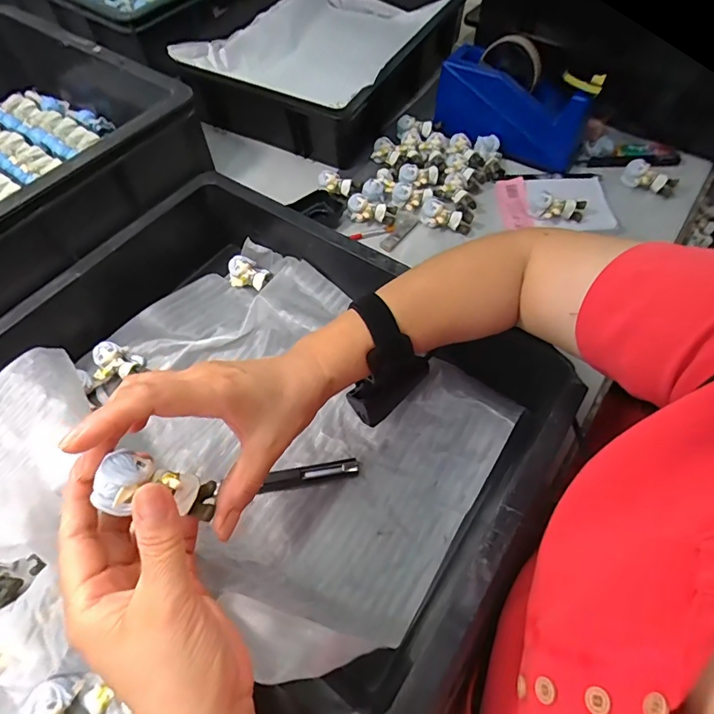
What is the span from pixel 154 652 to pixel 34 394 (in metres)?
0.25

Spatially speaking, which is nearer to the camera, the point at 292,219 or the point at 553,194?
the point at 292,219

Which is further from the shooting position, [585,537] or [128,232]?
[128,232]

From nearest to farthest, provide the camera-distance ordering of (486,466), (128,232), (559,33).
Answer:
(486,466) → (128,232) → (559,33)

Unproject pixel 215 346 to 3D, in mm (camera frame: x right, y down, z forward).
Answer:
(-149, -11, 471)

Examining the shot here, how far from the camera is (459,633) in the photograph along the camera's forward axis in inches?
10.44

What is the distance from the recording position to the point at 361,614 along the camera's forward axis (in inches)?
13.00

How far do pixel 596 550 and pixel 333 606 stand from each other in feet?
0.62

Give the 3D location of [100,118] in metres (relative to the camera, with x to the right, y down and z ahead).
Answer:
(-0.368, -0.342, 0.644)

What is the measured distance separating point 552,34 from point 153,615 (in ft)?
2.39

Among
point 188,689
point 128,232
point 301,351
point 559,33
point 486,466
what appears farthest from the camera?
point 559,33

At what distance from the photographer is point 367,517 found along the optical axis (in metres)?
0.39

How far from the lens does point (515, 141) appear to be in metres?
0.58

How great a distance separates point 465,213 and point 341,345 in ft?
1.11

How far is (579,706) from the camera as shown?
0.22 m

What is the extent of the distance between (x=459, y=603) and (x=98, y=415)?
23.0cm

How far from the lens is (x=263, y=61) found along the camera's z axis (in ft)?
2.37

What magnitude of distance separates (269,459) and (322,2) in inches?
32.15

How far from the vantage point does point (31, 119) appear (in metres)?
0.64

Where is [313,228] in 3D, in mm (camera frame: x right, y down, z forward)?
(-45, -133, 463)

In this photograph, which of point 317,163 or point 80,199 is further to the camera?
point 317,163

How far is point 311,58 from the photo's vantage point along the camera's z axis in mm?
764

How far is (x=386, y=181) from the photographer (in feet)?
1.94
